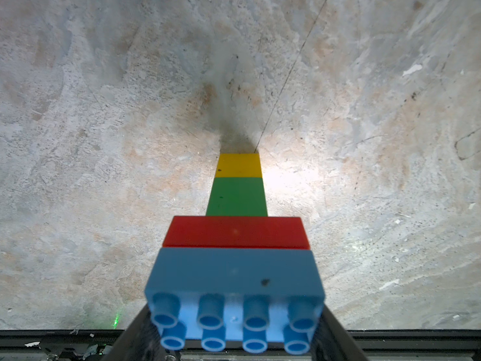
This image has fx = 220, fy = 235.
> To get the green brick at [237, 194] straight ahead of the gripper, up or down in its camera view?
Up
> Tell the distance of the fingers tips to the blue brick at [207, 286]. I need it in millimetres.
About 27 mm
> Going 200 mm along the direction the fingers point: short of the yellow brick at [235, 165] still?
No
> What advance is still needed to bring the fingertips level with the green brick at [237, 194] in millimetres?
About 52 mm
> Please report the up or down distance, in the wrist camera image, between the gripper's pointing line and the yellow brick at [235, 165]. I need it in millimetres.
Up 28 mm
